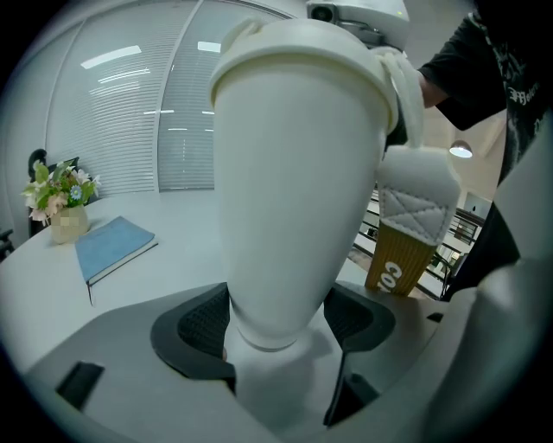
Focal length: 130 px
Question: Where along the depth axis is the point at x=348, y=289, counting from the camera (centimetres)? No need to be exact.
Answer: 6 cm

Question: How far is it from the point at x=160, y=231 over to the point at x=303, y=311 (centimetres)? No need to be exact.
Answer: 34 cm

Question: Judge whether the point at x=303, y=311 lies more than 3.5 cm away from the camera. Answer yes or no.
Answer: yes

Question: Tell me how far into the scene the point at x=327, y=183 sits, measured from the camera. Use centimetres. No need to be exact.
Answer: 3 cm

